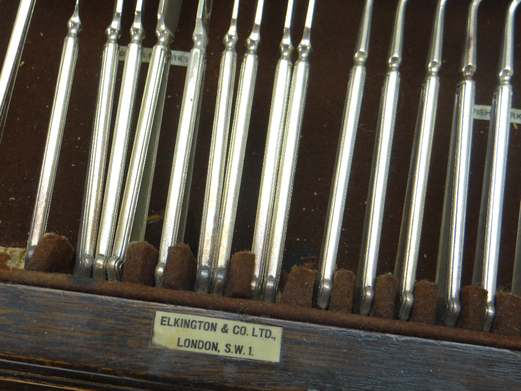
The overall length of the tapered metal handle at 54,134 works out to 0.099 meters.
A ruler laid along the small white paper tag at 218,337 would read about 0.043 meters.
